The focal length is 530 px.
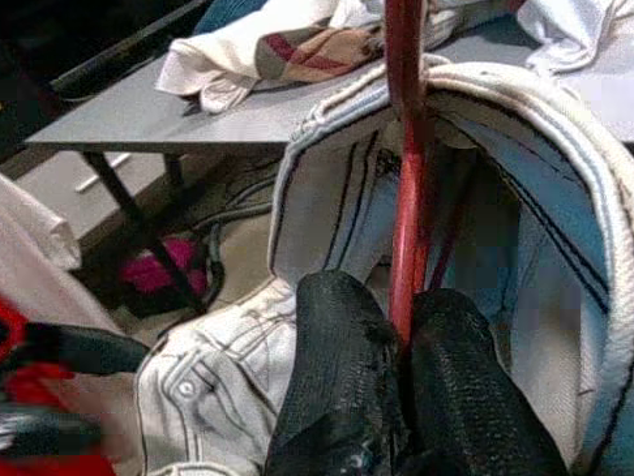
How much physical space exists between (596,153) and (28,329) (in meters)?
0.304

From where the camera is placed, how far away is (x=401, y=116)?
0.087 meters

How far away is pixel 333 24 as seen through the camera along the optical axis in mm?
542

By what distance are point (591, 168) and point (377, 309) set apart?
3.6cm

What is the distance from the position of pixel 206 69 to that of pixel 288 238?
494mm

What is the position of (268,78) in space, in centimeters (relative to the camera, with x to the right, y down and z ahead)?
(-4.9, -16.4, 55.3)

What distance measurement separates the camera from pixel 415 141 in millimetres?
90

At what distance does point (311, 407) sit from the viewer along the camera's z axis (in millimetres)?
60

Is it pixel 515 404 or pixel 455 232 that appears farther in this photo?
pixel 455 232

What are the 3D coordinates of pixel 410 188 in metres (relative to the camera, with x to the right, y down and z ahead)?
(0.017, -0.009, 0.092)

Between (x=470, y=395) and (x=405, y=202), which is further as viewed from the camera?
(x=405, y=202)

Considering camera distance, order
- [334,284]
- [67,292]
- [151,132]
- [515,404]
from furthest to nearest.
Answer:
[67,292] → [151,132] → [334,284] → [515,404]

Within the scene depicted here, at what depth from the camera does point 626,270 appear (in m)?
0.061

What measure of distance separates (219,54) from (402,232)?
541mm

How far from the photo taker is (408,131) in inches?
3.50

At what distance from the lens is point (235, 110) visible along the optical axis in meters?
0.579

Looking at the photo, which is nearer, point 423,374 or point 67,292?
point 423,374

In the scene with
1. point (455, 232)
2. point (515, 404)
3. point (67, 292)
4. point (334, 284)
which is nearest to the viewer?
point (515, 404)

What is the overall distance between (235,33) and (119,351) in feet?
1.306

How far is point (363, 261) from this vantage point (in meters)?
0.154

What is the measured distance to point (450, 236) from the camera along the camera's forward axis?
135 millimetres

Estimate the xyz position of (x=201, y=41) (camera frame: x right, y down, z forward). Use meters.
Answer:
(-0.123, -0.212, 0.585)
